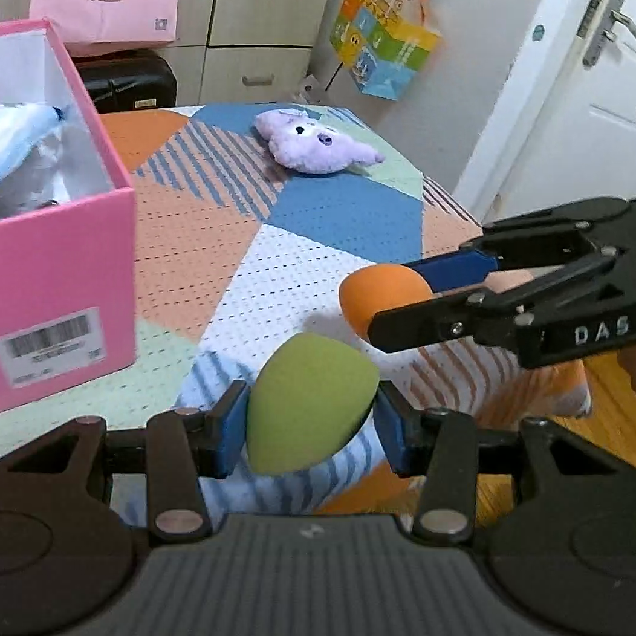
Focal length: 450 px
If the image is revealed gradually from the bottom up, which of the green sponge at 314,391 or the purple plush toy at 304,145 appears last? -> the purple plush toy
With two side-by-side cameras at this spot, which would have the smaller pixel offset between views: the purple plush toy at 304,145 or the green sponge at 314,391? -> the purple plush toy
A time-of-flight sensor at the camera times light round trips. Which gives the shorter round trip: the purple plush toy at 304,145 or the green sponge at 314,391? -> the green sponge
